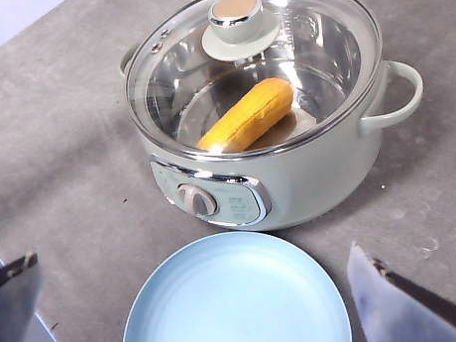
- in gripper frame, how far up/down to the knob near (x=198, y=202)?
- down by 0.093 m
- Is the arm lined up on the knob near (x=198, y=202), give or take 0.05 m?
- no
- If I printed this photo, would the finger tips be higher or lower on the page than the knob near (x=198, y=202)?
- lower
